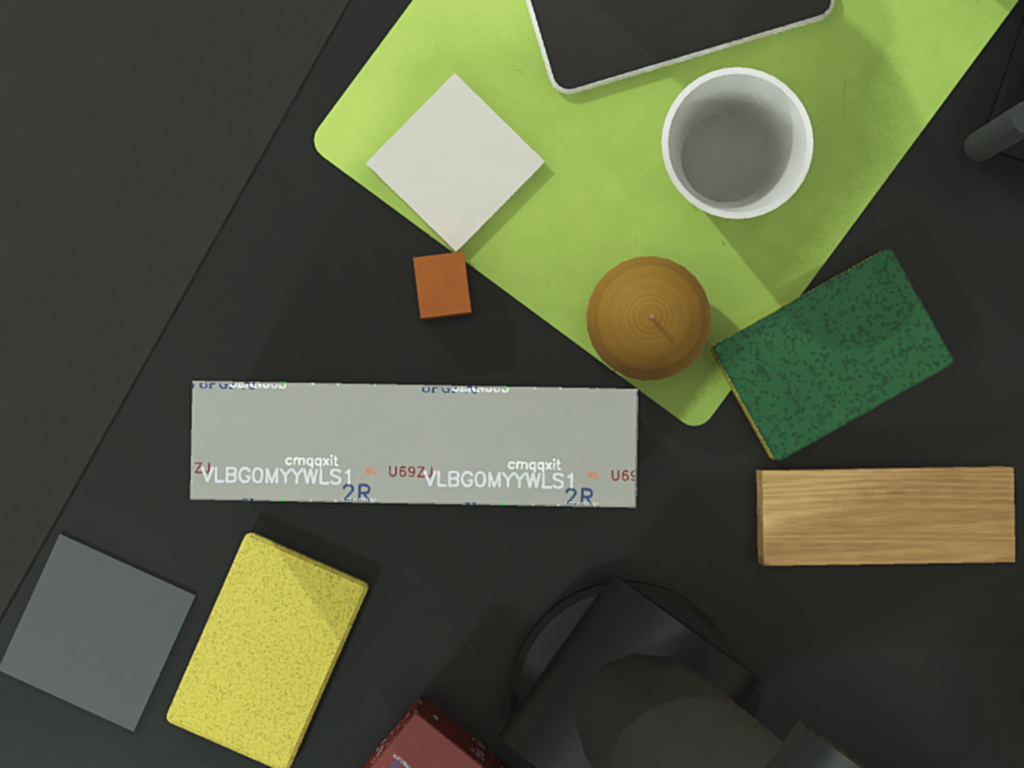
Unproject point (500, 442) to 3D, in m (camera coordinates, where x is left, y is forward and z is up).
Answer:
(0.005, 1.711, -0.026)

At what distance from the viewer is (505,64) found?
6.634 ft

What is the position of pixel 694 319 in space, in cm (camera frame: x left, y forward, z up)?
(-9.3, 196.9, 3.3)

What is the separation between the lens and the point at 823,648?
202.0cm

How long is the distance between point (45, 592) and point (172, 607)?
0.067m

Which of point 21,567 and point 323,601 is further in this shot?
point 21,567

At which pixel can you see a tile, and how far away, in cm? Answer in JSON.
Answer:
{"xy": [455, 162], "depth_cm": 201.4}

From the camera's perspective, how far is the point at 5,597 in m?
2.958

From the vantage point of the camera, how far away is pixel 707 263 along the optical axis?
2.021 metres

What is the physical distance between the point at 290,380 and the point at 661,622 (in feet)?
0.854

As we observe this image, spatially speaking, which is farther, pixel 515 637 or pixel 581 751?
pixel 515 637

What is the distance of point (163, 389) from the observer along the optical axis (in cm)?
202.2

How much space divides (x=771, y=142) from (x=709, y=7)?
7.8 cm

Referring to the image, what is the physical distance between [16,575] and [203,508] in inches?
38.02

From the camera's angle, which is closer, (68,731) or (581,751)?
(581,751)

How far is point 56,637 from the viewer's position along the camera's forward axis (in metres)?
2.015

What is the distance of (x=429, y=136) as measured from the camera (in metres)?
2.014

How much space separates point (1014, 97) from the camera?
6.604 ft
